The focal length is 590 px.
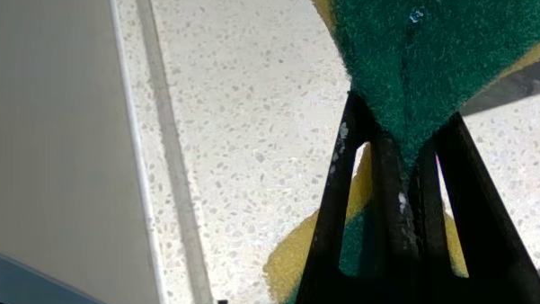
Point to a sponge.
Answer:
(427, 6)

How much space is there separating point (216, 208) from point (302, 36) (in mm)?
117

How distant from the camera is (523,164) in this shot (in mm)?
318

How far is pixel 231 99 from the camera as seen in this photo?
0.346m

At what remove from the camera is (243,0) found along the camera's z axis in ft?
1.222

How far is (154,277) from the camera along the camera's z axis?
0.927 feet

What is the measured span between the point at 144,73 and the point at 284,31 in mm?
87

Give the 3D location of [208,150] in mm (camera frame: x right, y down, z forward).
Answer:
(-33, -1, 336)

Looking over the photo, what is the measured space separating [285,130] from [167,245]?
3.56 inches

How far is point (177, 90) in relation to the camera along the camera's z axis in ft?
1.153

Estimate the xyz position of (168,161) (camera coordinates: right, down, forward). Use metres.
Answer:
(-0.052, 0.005, 0.319)

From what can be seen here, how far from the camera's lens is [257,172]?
0.328 m

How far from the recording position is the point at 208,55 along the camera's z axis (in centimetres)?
35.9

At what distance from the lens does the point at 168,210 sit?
303 mm
